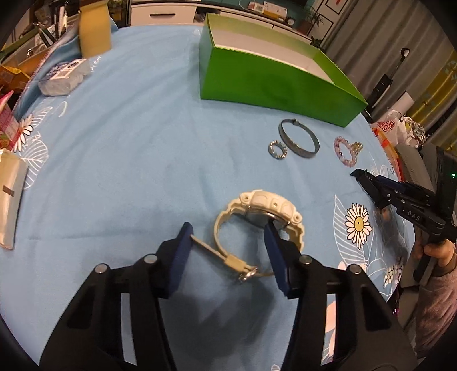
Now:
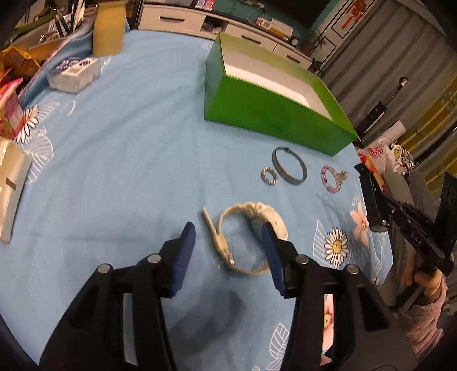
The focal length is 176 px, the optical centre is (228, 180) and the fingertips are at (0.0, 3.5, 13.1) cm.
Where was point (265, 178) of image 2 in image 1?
[273, 152]
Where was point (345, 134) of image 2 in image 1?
[354, 102]
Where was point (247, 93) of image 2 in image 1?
[242, 64]
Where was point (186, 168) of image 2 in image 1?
[183, 148]
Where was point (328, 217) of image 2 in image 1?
[346, 192]
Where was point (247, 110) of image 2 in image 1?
[245, 82]
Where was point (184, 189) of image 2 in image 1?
[183, 171]
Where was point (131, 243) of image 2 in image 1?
[131, 236]
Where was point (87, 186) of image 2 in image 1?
[82, 181]
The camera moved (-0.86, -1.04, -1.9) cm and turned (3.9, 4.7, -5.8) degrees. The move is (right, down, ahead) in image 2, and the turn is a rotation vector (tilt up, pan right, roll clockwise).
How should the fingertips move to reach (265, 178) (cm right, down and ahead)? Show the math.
Same point in image 1: (273, 152)
Lens distortion: small
Without the rotation = (273, 152) rotated by (-3.9, -4.7, 5.8) degrees = (260, 168)
Parallax in y = 168 - 178 = -10 px
Pixels from centre = 168 - 180 = -12 px
Depth = (focal length × move down - pixels from centre × move ahead) / parallax = (176 × (-1.04) - (-12) × (-1.9)) / (-10) = (-183.04 - 22.8) / (-10) = -205.84 / (-10) = 20.6 cm
Right of the camera = (x - centre x) × depth / focal length = (265 - 228) × 20.6 / 176 = 4.3 cm
Down from the camera = (y - centre y) × depth / focal length = (178 - 180) × 20.6 / 176 = -0.2 cm
From the fingertips = (right, down, depth) - fingertips = (4.3, -0.2, 20.6) - (0.0, 3.5, 13.1) = (4.3, -3.7, 7.5) cm
Would closing now pinch that exact spot? no
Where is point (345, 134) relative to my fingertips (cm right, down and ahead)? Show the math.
Same point in image 1: (354, 102)
Lens distortion: too large to triangulate
Estimated depth ≈ 25.3 cm
Right of the camera ≈ 20.7 cm
Down from the camera ≈ -8.3 cm
From the fingertips = (right, down, depth) - fingertips = (20.7, -8.3, 25.3) - (0.0, 3.5, 13.1) = (20.7, -11.8, 12.2) cm
Would closing now pinch that exact spot? no
